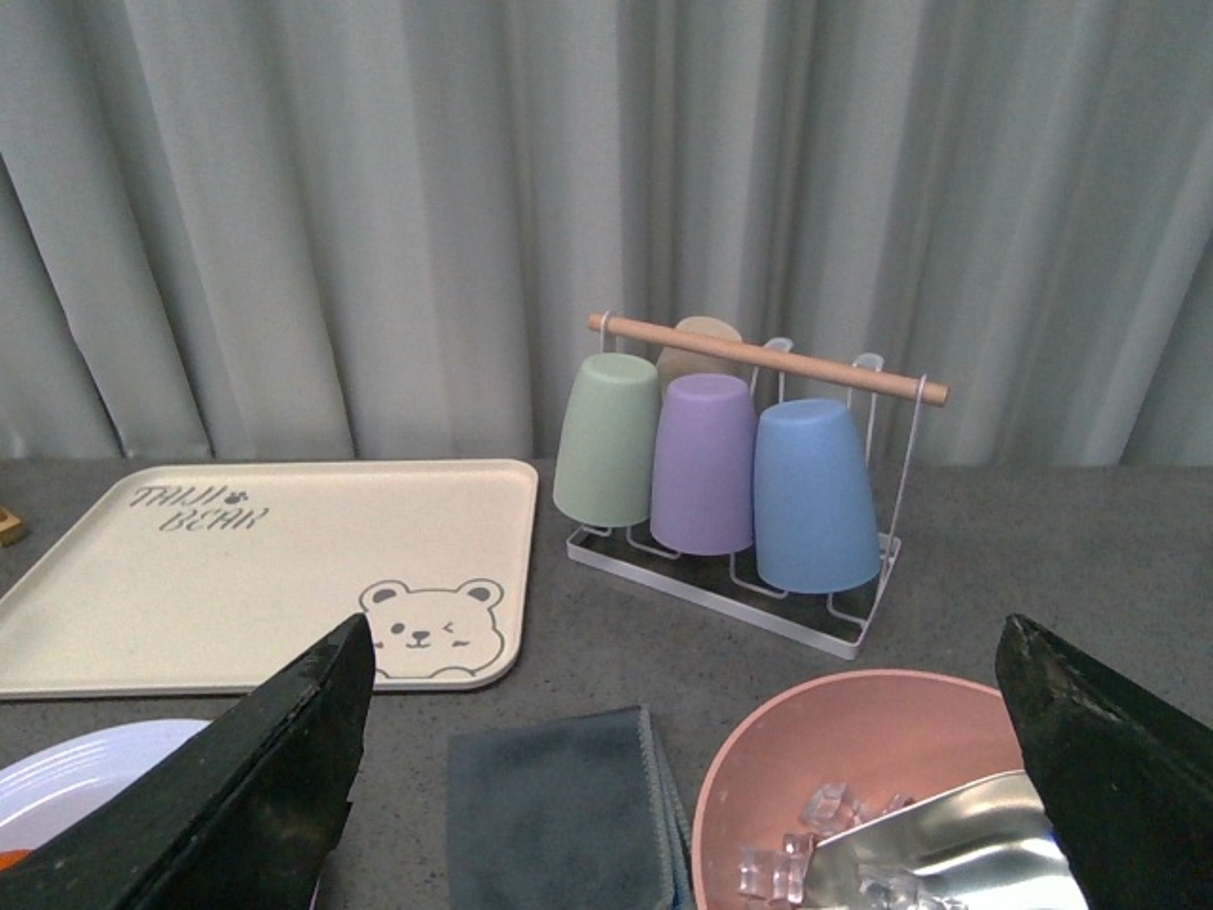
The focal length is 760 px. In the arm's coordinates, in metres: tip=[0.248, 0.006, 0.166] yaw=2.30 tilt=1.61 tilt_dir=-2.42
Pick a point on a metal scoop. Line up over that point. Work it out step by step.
Metal scoop: pixel (958, 861)
Spot straight below the gripper: below the picture
Error right in the picture ≈ 0.131 m
Error up in the picture ≈ 0.119 m
Picture right, in the arm's axes = (cos(yaw), sin(yaw)) = (cos(2.30), sin(2.30)) = (-0.666, 0.746)
Picture up, in the arm's axes = (-sin(yaw), cos(yaw)) = (-0.746, -0.666)
Move = error right · picture right + error up · picture up = 0.131 · (-0.666, 0.746) + 0.119 · (-0.746, -0.666) = (-0.176, 0.018) m
Goal = tip + move = (0.248, 0.006) + (-0.176, 0.018) = (0.072, 0.024) m
Distance to move = √((-0.176)² + 0.018²) = 0.177 m
Lined up already (within 0.02 m)? 0.177 ≥ 0.02, so no
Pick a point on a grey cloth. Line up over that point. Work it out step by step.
Grey cloth: pixel (565, 816)
Spot straight below the gripper: below the picture
Error right in the picture ≈ -0.038 m
Error up in the picture ≈ 0.184 m
Picture right, in the arm's axes = (cos(yaw), sin(yaw)) = (cos(2.30), sin(2.30)) = (-0.666, 0.746)
Picture up, in the arm's axes = (-sin(yaw), cos(yaw)) = (-0.746, -0.666)
Move = error right · picture right + error up · picture up = -0.038 · (-0.666, 0.746) + 0.184 · (-0.746, -0.666) = (-0.112, -0.151) m
Goal = tip + move = (0.248, 0.006) + (-0.112, -0.151) = (0.136, -0.145) m
Distance to move = √((-0.112)² + (-0.151)²) = 0.188 m
Lined up already (within 0.02 m)? 0.188 ≥ 0.02, so no
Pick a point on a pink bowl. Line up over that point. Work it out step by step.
Pink bowl: pixel (878, 730)
Spot straight below the gripper: below the picture
Error right in the picture ≈ 0.118 m
Error up in the picture ≈ 0.185 m
Picture right, in the arm's axes = (cos(yaw), sin(yaw)) = (cos(2.30), sin(2.30)) = (-0.666, 0.746)
Picture up, in the arm's axes = (-sin(yaw), cos(yaw)) = (-0.746, -0.666)
Move = error right · picture right + error up · picture up = 0.118 · (-0.666, 0.746) + 0.185 · (-0.746, -0.666) = (-0.217, -0.035) m
Goal = tip + move = (0.248, 0.006) + (-0.217, -0.035) = (0.031, -0.029) m
Distance to move = √((-0.217)² + (-0.035)²) = 0.220 m
Lined up already (within 0.02 m)? 0.220 ≥ 0.02, so no
